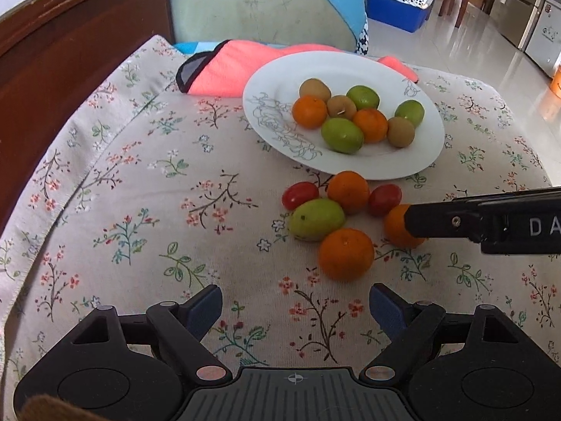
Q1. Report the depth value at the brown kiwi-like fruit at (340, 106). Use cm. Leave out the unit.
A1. 23.9

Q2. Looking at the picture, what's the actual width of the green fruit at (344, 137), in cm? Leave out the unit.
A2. 3.5

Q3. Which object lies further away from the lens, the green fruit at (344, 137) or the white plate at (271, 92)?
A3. white plate

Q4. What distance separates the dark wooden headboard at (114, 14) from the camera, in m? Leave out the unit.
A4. 0.234

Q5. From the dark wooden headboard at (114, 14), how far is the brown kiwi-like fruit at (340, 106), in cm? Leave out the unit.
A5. 30.4

